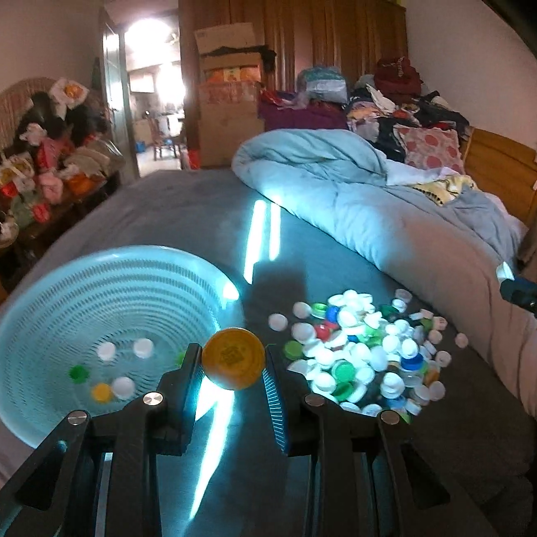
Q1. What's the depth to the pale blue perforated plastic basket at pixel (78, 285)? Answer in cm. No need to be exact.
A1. 38 cm.

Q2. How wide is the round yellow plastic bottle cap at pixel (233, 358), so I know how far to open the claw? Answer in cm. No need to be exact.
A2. 3 cm.

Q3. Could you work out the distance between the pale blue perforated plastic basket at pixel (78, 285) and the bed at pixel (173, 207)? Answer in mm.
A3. 519 mm.

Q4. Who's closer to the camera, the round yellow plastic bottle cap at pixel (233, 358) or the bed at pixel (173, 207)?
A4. The round yellow plastic bottle cap.

